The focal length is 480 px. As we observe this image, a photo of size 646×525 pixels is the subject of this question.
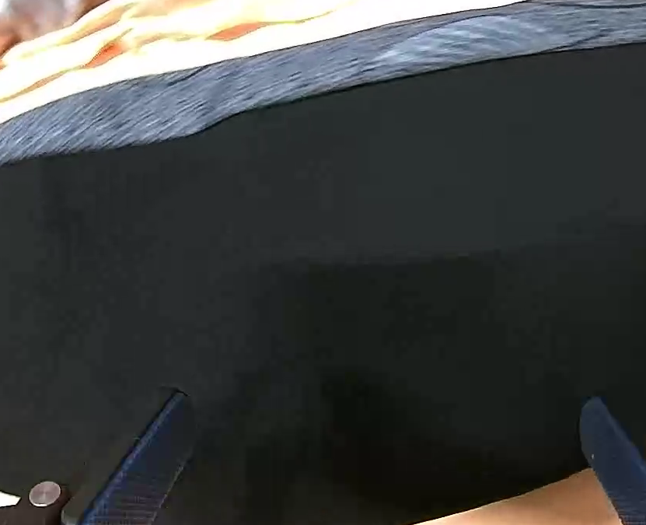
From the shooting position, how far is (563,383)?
0.413ft

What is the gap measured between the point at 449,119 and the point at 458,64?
24mm

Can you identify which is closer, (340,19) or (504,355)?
(504,355)

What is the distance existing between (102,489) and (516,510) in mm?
111

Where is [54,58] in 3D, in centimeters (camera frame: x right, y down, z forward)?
(-14.0, -10.1, 20.2)

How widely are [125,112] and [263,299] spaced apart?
0.102 m

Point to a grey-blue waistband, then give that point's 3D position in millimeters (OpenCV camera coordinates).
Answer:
(421,51), at (35, -77, 163)

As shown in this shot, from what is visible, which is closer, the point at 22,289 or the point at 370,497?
the point at 370,497

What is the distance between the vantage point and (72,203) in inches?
6.96

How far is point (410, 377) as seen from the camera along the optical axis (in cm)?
13.7

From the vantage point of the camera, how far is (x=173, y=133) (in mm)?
177

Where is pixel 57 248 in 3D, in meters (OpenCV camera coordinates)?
(-0.107, -0.005, 0.173)

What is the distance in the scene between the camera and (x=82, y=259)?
17.0 cm

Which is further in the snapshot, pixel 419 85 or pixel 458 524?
pixel 419 85

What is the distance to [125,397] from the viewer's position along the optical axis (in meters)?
0.154

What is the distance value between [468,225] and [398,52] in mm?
71

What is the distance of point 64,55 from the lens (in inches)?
7.93

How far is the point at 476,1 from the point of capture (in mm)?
169
